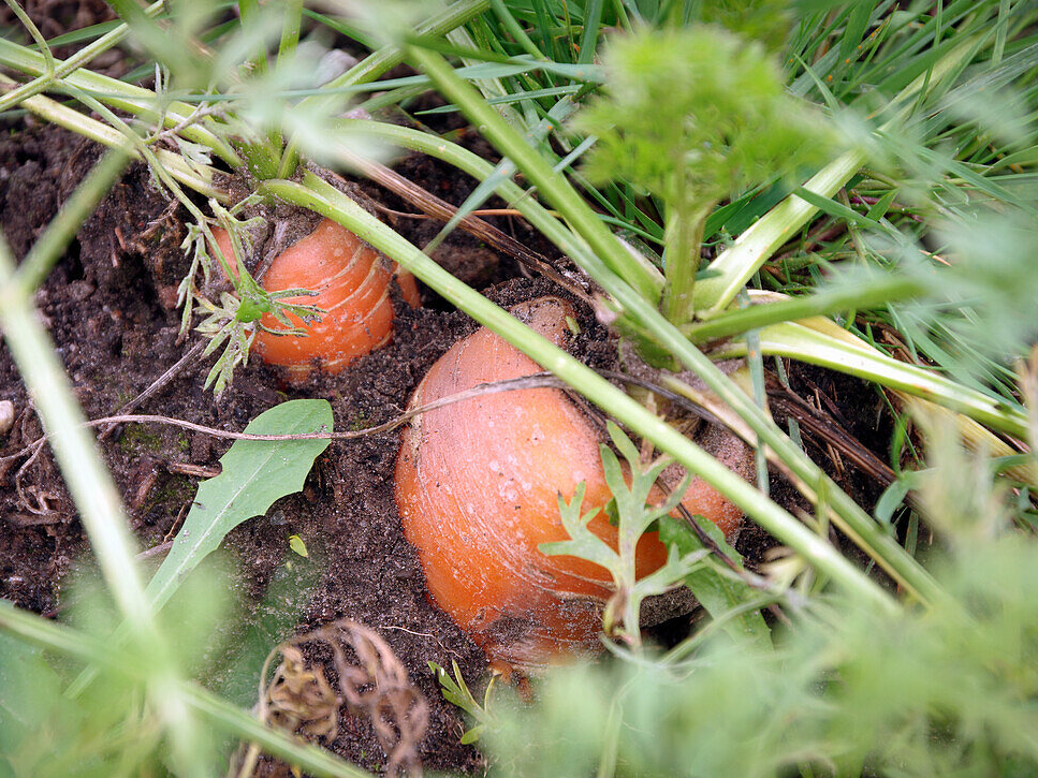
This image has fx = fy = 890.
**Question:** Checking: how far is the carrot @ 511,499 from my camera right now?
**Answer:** 159 millimeters

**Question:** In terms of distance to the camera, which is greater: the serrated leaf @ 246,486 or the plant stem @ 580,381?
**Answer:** the serrated leaf

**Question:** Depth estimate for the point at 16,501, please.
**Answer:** 183 millimeters

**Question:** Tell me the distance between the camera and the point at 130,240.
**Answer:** 196 millimeters

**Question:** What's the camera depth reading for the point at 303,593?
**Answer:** 177 millimeters

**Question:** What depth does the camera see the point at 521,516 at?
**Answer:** 158 millimeters

